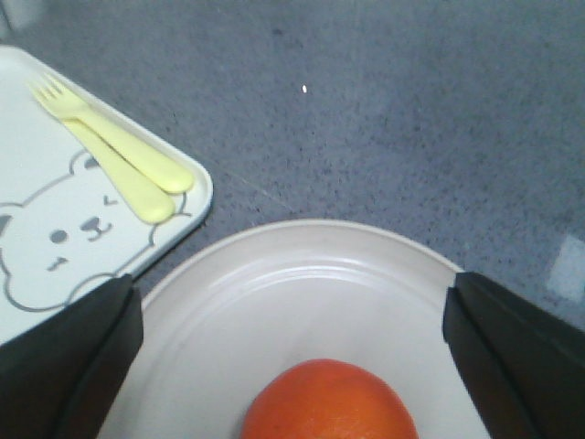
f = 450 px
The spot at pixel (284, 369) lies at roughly 21.9 cm from the camera.
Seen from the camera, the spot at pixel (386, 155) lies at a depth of 32.5 cm.
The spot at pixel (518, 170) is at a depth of 31.9 cm.
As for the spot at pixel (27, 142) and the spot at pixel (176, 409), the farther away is the spot at pixel (27, 142).
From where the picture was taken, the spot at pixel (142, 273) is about 25.4 cm away.
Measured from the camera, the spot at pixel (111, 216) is 27.5 cm away.
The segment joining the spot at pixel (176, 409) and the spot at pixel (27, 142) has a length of 22.1 cm.
